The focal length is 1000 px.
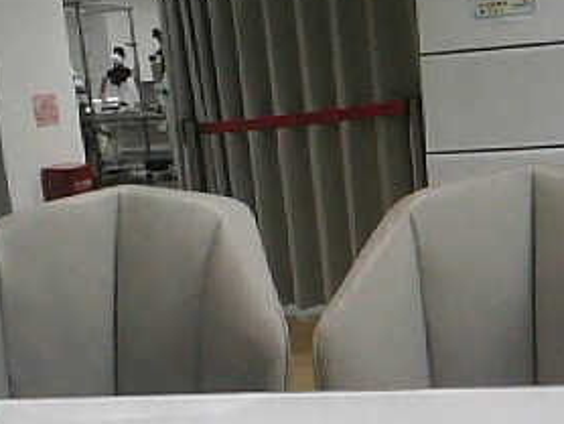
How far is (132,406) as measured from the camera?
95.1 cm

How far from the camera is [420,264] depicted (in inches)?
47.00

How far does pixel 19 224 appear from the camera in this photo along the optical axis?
133.2 centimetres

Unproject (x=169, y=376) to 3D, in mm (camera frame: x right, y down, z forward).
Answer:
(-141, 206, 1258)

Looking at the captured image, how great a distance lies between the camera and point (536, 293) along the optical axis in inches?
46.29

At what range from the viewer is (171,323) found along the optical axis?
126.2 centimetres

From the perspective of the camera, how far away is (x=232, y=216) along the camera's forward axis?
1.277m

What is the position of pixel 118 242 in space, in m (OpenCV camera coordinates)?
(-0.211, 0.041, 1.326)

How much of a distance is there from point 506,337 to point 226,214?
1.261 ft

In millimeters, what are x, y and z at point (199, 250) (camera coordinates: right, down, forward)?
(-102, 49, 1258)

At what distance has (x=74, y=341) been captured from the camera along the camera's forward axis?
1302mm

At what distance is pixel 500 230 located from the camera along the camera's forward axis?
1.197 metres

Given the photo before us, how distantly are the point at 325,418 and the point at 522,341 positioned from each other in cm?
40.6

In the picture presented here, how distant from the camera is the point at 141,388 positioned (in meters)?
1.282
